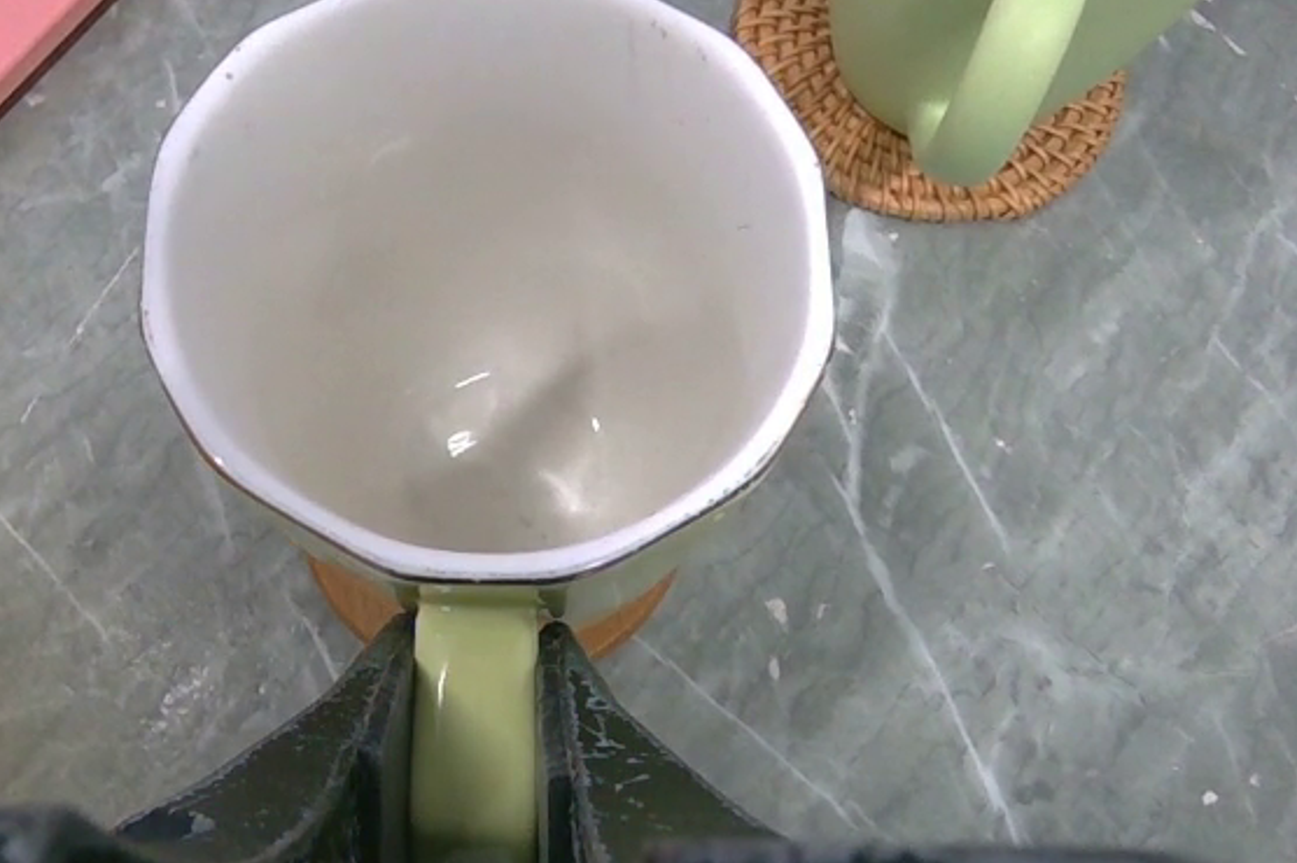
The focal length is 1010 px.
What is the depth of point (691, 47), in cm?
12.7
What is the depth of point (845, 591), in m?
0.231
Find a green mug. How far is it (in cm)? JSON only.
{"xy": [927, 36], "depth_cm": 20.4}
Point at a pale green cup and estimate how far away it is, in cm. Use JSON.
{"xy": [486, 288], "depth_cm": 16.8}
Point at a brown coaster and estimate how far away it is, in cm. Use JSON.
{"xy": [878, 180], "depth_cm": 24.7}
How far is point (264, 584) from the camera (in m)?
0.233
